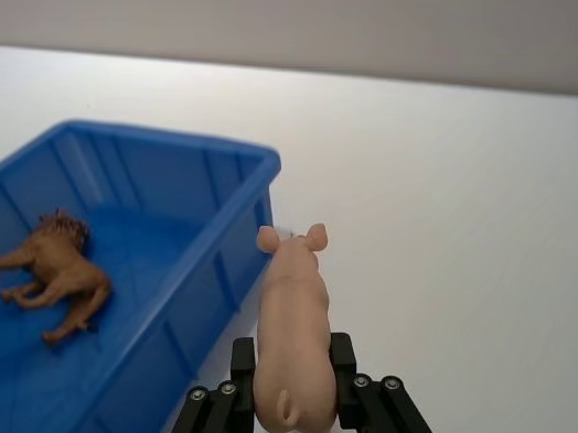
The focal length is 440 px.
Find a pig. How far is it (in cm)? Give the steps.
Position in the image: (290, 295)
Opposite edges: (257, 330), (330, 330)
Size in pixels = 330 − 257 = 73 px
Physical size ≈ 2.7 cm
Depth = focal length × physical size ÷ size in pixels = 440 × 2.7 ÷ 73 = 16.3 cm
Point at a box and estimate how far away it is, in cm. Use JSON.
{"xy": [184, 140], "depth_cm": 27.9}
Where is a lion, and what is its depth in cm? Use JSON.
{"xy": [53, 270], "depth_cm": 26.3}
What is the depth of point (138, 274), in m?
0.291
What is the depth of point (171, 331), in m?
0.197
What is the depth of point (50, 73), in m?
0.589
